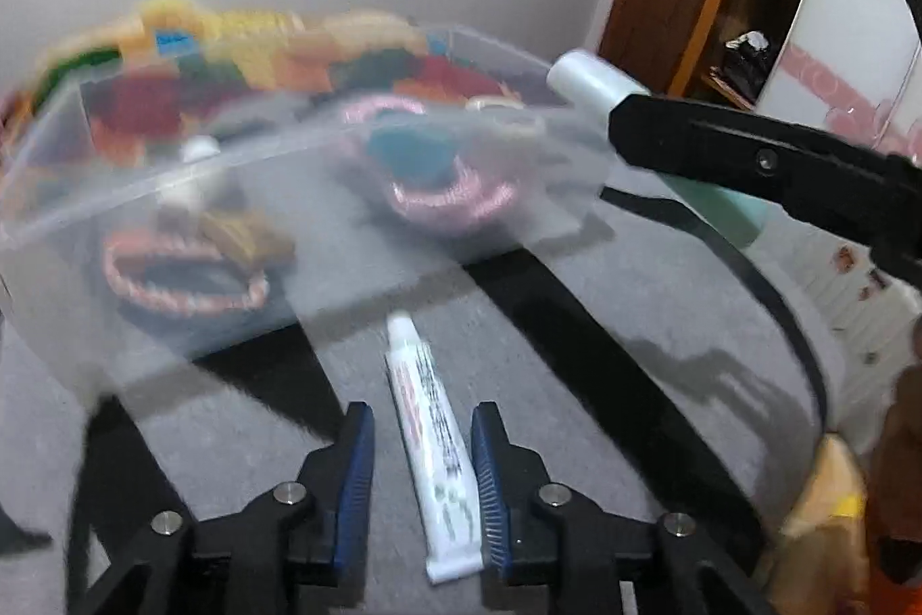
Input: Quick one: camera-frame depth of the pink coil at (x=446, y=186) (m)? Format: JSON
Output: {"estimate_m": 0.14}
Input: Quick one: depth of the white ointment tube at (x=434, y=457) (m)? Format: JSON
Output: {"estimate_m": 0.11}
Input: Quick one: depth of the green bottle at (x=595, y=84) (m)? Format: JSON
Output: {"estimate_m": 0.09}
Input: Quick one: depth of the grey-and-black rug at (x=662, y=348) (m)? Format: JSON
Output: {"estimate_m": 0.16}
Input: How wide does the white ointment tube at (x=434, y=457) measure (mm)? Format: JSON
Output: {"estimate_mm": 17}
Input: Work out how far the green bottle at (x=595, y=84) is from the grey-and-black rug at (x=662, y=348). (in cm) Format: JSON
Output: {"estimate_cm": 12}
